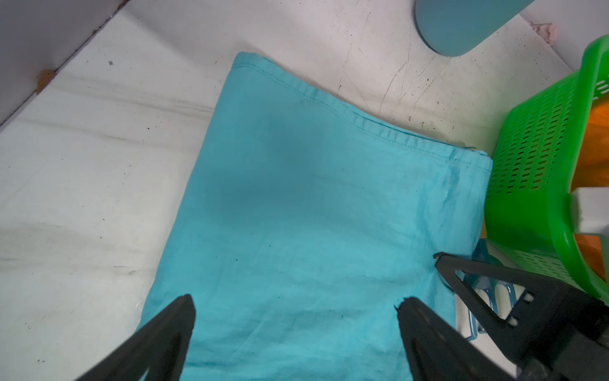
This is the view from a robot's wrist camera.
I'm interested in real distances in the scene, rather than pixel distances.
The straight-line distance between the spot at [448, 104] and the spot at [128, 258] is 383 mm.
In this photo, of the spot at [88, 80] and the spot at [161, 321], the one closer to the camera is the spot at [161, 321].
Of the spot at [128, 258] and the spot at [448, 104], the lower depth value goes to the spot at [128, 258].
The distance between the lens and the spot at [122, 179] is 177 mm.
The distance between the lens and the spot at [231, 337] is 167 mm.
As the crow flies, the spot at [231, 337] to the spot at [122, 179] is 150 mm.
